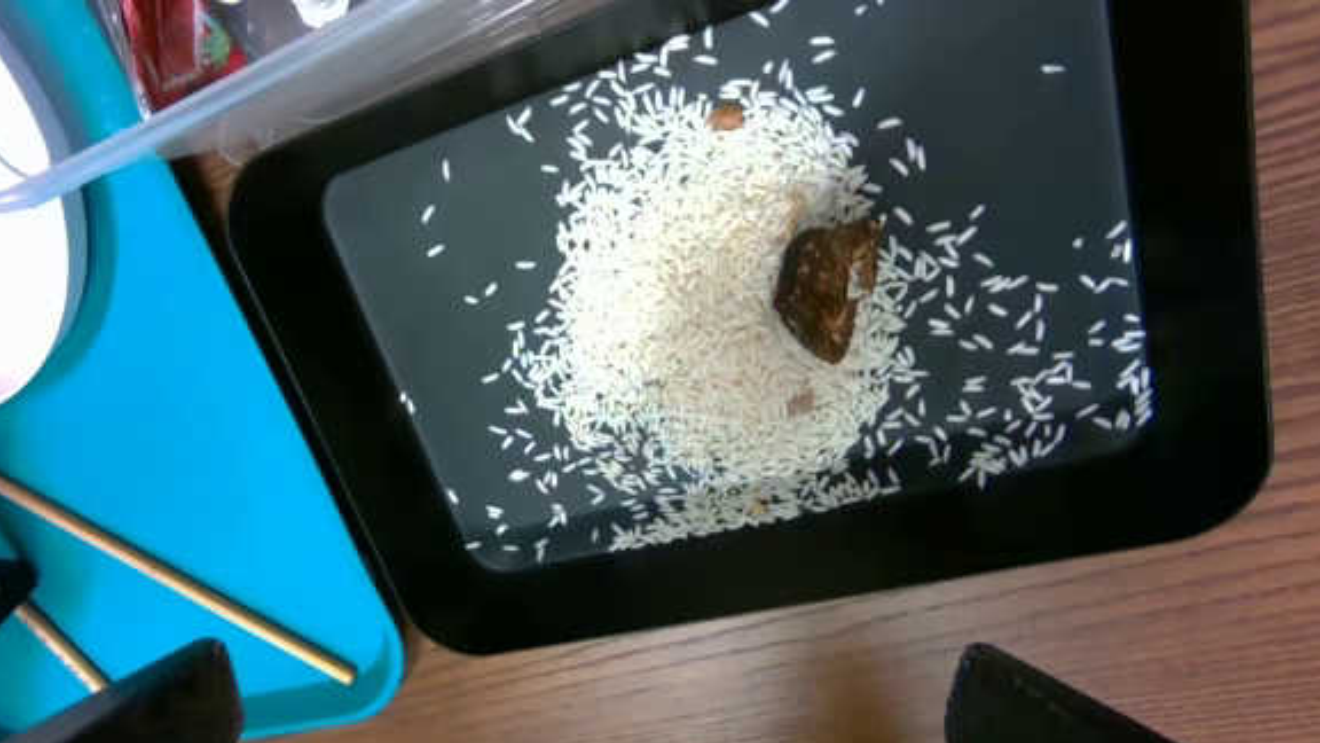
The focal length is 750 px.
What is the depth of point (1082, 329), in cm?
23.1
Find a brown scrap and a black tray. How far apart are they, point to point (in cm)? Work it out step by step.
Brown scrap: pixel (833, 255), depth ~ 21.7 cm
Black tray: pixel (1158, 485), depth ~ 23.4 cm
Gap in the image plane ~ 12.9 cm
Depth gap = 23.4 - 21.7 = 1.7 cm
Straight-line distance = sqrt(gap in the image plane**2 + depth gap**2) = sqrt(12.9**2 + 1.7**2) = 13.0 cm
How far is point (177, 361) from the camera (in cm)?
30.0
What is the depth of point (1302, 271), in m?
0.216
